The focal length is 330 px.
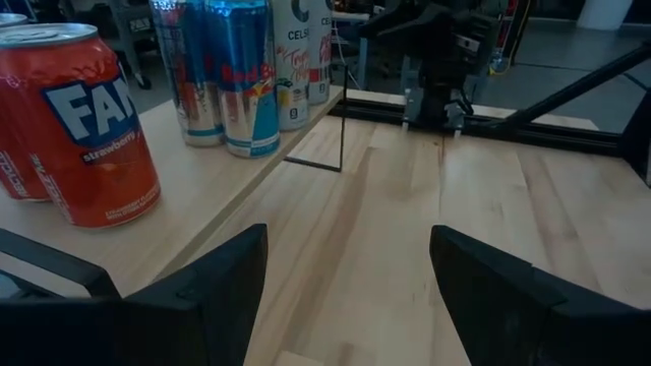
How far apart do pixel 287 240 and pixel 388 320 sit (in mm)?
163

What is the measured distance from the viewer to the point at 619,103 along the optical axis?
2897 mm

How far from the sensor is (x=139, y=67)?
3379mm

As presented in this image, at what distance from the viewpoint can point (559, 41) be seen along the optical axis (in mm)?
4509

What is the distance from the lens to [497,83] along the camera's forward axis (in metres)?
3.340

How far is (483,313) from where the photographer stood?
7.8 centimetres

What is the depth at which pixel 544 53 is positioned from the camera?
3995mm

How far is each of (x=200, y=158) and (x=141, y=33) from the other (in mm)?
3936

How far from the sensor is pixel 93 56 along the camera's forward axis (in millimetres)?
177

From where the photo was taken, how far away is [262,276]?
99mm

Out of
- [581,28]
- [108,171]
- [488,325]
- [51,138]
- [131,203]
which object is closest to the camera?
[488,325]

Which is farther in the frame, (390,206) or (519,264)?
(390,206)

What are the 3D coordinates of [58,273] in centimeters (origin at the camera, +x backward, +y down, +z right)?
(-16.0, 4.3, -13.2)

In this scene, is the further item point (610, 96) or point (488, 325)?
point (610, 96)

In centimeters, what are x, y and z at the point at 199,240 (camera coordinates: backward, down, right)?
(-23.1, 3.8, -9.0)

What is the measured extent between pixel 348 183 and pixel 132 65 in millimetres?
3619

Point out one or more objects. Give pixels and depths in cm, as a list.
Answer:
- red can (86, 122): 18.2 cm

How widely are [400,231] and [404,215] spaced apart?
3.5 centimetres
